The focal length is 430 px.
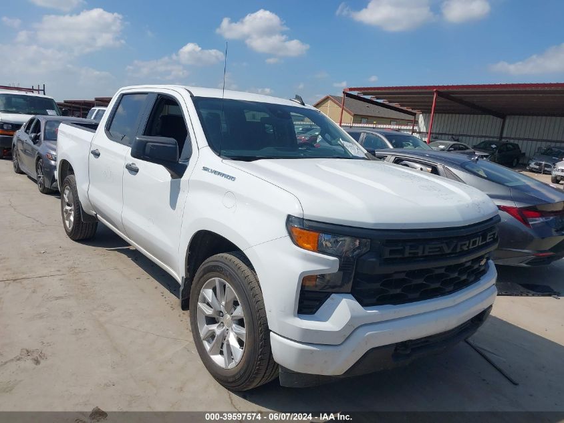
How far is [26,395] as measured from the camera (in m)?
2.58

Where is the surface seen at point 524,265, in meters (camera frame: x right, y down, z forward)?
(2.74, 0.61, 4.82)

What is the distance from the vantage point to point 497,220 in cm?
292

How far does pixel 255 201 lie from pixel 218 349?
1052 millimetres

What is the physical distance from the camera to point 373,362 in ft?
7.39

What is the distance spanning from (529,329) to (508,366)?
88 centimetres

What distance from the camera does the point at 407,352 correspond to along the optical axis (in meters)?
2.37

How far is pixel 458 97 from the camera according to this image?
24023 mm

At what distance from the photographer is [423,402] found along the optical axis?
282cm

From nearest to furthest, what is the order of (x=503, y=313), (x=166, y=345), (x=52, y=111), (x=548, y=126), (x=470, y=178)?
(x=166, y=345), (x=503, y=313), (x=470, y=178), (x=52, y=111), (x=548, y=126)

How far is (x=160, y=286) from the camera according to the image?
14.2ft

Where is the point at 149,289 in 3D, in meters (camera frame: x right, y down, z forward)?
(-1.31, 0.77, 4.23)

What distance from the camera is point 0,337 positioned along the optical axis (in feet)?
10.5

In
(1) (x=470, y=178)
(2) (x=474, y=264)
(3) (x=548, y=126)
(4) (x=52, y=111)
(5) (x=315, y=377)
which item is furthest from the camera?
(3) (x=548, y=126)

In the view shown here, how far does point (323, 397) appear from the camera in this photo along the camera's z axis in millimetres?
2797

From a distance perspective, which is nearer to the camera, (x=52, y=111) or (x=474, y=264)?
(x=474, y=264)

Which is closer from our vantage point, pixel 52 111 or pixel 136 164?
pixel 136 164

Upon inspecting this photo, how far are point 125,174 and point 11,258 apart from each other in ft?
6.74

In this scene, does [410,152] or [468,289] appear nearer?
[468,289]

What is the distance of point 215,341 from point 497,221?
2.05m

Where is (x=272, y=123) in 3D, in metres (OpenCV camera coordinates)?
(-0.08, -0.75, 3.65)

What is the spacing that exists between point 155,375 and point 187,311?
101 cm

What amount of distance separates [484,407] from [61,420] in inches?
103
